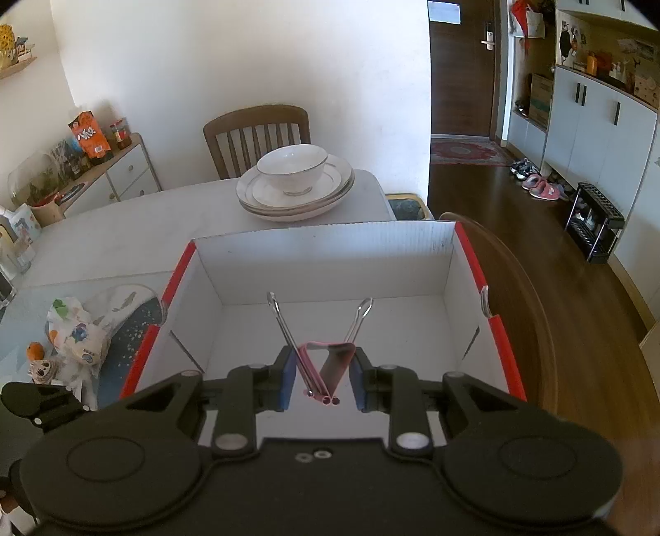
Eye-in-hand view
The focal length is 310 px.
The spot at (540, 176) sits 175 cm from the camera.
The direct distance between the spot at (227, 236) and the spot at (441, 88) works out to 271 cm.
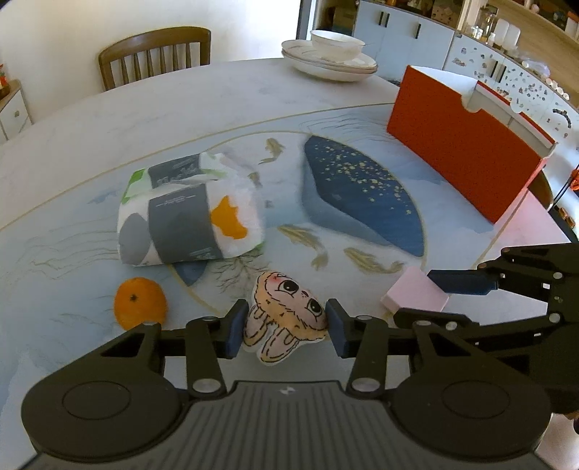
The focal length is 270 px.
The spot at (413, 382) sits 6 cm from the camera.
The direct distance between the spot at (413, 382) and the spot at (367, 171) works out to 24 cm.
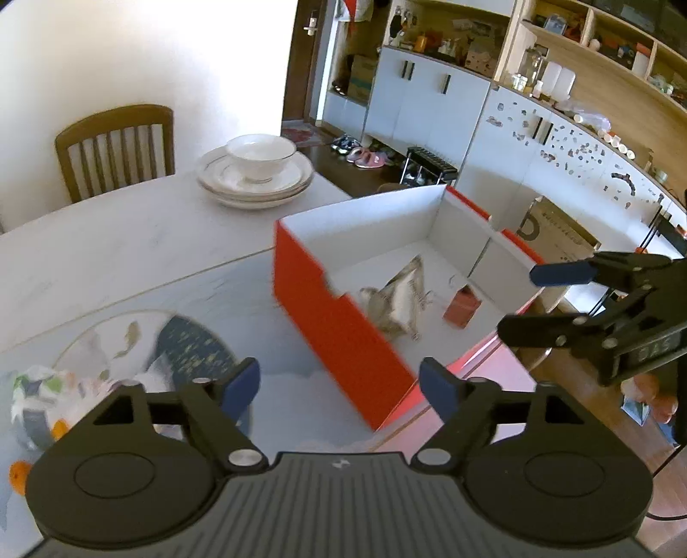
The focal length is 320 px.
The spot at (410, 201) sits 41 cm from the camera.
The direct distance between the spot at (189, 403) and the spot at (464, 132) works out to 209 cm.
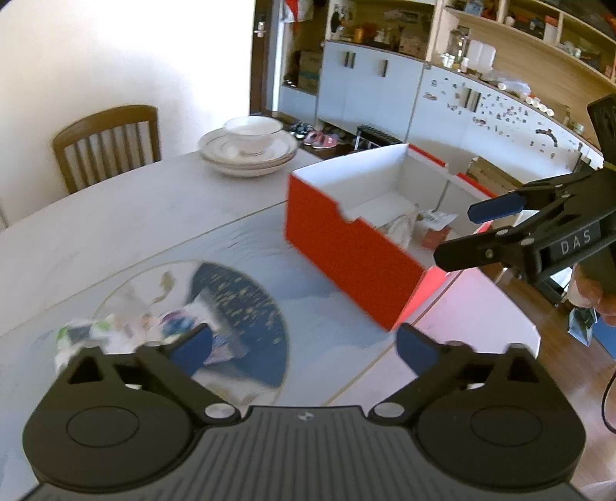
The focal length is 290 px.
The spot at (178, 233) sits 39 cm from the camera.
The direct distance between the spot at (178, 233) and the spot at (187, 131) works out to 95 cm.
